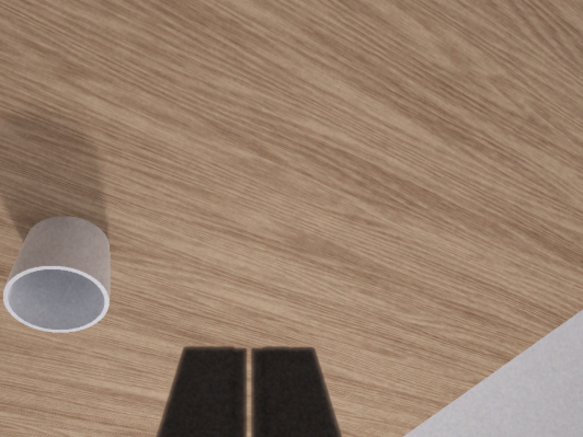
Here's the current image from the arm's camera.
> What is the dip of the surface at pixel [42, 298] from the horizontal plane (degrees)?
~86 deg
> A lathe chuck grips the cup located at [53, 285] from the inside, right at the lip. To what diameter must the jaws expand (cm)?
~6 cm
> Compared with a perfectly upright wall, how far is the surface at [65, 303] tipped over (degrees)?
~4 deg
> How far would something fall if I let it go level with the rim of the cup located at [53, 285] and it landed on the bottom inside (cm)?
~4 cm
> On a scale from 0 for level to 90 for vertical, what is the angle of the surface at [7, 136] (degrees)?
~0 deg
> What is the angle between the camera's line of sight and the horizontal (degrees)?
~47 deg
